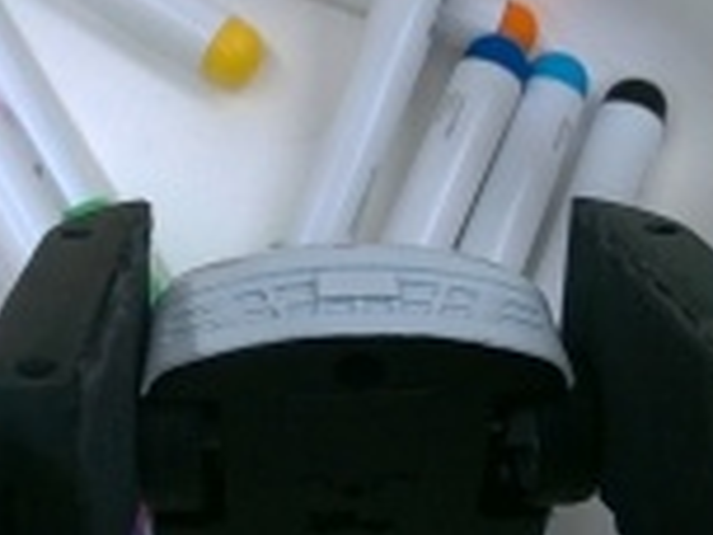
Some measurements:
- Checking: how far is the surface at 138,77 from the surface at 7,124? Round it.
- 3cm.
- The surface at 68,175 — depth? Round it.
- 22cm.
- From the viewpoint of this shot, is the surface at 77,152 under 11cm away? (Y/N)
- N.
